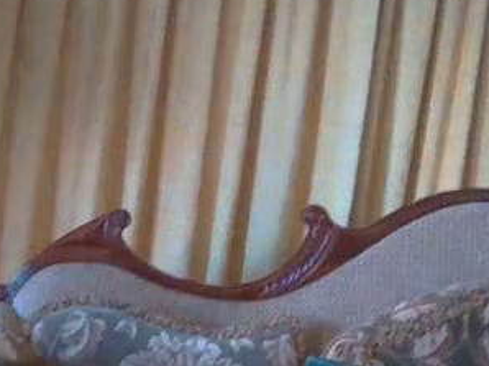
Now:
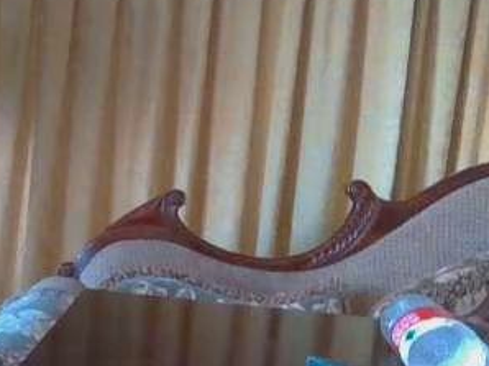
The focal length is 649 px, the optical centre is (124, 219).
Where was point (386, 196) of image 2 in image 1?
[343, 222]
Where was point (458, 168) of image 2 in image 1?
[418, 195]
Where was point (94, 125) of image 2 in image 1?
[38, 134]
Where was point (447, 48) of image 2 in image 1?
[409, 67]
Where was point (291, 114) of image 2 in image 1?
[247, 129]
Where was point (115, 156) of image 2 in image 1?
[60, 168]
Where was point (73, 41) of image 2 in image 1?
[17, 43]
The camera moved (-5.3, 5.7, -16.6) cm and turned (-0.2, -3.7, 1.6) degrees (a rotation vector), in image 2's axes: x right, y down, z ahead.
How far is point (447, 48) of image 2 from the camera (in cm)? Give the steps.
Same point in image 1: (409, 67)
Lens distortion: small
With the camera's turn undone = (409, 67) rotated by (0.2, 3.7, -1.6) degrees = (456, 51)
Parallax in x = 456 - 447 = 9 px, too small to triangulate
Depth by eye ≈ 243.9 cm
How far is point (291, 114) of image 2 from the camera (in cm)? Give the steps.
Same point in image 1: (247, 129)
Lens distortion: small
With the camera's turn undone = (247, 129) rotated by (0.2, 3.7, -1.6) degrees = (288, 121)
Parallax in y = 121 - 114 = 7 px, too small to triangulate
Depth by eye ≈ 248.4 cm
